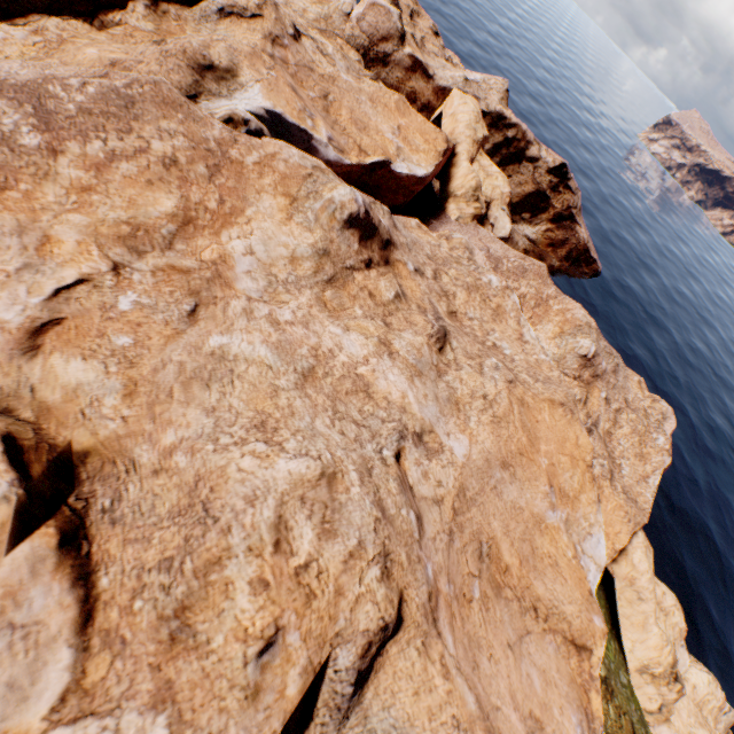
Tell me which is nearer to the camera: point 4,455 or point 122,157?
point 4,455

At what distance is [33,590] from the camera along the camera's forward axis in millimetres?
9117

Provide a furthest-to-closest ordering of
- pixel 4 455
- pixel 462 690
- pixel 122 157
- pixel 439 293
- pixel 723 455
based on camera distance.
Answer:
pixel 723 455, pixel 439 293, pixel 122 157, pixel 462 690, pixel 4 455

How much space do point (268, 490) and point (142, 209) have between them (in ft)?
44.2

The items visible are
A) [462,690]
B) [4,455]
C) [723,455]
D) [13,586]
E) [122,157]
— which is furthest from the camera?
[723,455]

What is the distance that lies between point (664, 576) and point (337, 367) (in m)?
44.4

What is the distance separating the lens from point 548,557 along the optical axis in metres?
18.2

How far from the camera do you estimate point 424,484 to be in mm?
15953

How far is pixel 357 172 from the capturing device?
30.0m

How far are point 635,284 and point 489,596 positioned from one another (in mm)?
79594

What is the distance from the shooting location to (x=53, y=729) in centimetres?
828

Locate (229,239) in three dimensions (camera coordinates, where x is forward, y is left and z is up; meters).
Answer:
(18.20, 6.80, 6.34)

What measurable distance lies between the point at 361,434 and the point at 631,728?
1215 inches

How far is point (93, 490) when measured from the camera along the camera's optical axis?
11.2 meters

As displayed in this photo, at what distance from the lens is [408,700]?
11.8m

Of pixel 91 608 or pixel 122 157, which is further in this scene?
pixel 122 157

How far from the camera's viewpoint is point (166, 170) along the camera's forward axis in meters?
17.3

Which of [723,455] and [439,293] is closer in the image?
[439,293]

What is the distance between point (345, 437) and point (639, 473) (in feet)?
108

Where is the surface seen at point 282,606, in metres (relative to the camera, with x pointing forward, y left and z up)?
(10.48, 2.41, -6.83)

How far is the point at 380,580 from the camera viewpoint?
40.4ft

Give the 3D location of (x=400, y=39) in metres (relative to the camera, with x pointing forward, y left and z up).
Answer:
(44.53, -4.11, 39.73)

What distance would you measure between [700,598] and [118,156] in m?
62.2
